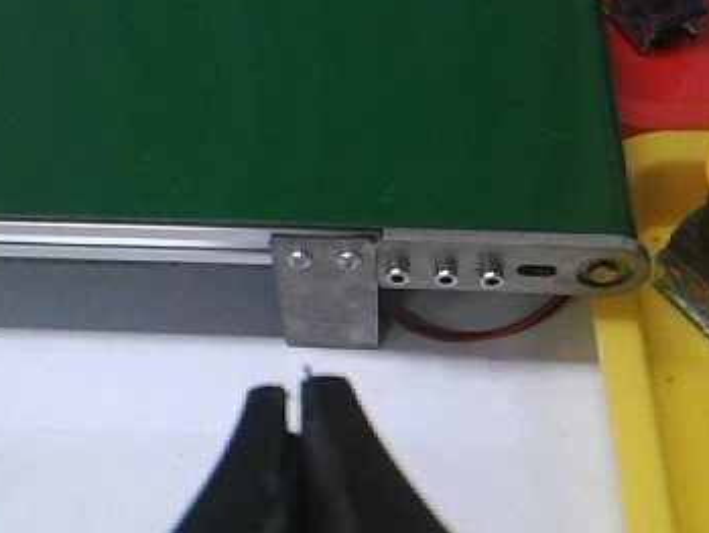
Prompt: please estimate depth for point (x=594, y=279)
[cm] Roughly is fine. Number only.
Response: 31

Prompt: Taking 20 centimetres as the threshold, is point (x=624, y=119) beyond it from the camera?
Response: yes

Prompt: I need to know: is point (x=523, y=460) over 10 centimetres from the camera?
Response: yes

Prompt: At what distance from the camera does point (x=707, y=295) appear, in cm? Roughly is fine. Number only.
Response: 35

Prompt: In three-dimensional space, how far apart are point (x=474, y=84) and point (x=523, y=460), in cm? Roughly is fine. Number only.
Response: 13

